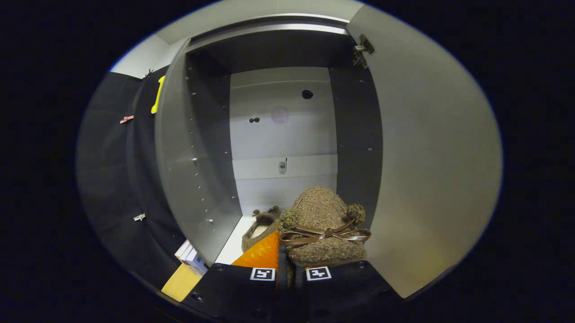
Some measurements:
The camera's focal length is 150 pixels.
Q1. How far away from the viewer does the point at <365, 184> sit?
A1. About 0.286 m.

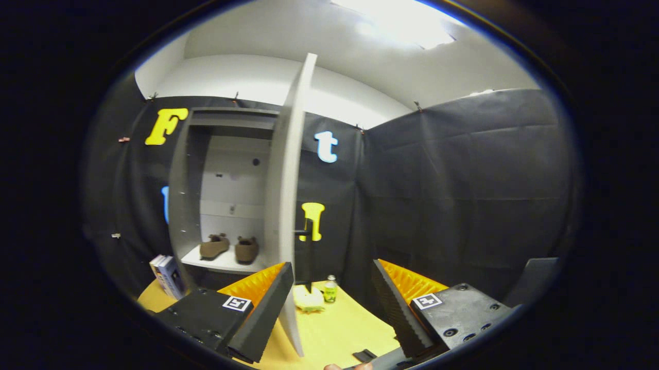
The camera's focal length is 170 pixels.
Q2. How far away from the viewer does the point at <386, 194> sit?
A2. About 0.934 m.

